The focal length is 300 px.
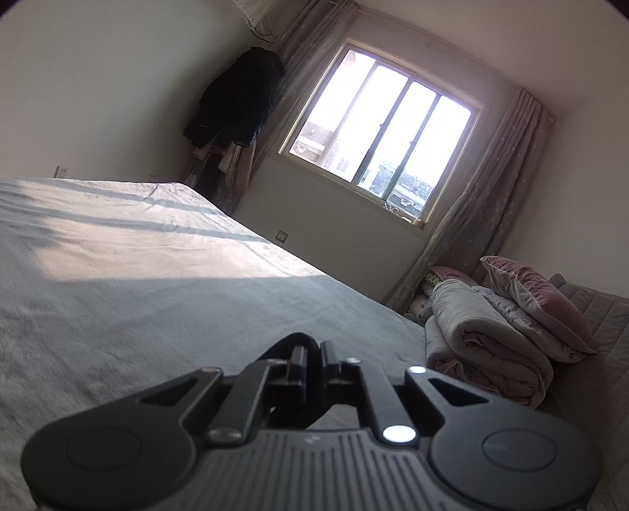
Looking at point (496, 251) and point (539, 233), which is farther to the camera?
point (496, 251)

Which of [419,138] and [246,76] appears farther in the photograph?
[419,138]

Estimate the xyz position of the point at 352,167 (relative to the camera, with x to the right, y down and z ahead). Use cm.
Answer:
(33.0, -76.5, 250.7)

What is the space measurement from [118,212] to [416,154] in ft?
7.600

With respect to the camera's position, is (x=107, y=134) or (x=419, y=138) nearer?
(x=107, y=134)

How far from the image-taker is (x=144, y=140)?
1770mm

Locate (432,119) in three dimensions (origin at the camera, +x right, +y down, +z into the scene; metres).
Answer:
(1.047, -1.228, 2.328)

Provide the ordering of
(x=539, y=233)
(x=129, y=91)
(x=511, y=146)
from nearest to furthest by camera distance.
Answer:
(x=129, y=91) → (x=539, y=233) → (x=511, y=146)

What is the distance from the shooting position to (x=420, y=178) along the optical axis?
7.959 feet

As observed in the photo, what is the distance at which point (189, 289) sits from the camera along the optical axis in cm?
64.3

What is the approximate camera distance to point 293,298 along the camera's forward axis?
93.3 cm

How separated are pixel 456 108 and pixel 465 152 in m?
0.492

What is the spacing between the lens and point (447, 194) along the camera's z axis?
88.91 inches

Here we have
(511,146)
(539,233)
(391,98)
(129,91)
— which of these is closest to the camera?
(129,91)

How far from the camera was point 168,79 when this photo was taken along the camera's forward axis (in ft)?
5.342

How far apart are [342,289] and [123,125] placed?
1704 millimetres

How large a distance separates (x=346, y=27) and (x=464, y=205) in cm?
192.2

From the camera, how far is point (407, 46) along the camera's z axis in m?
2.132

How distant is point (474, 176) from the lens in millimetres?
2044

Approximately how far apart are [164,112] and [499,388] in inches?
98.29

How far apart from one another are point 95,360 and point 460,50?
307.6 centimetres

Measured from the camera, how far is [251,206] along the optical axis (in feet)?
8.282

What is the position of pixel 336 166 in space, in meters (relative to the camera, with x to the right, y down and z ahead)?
(0.193, -0.775, 2.527)
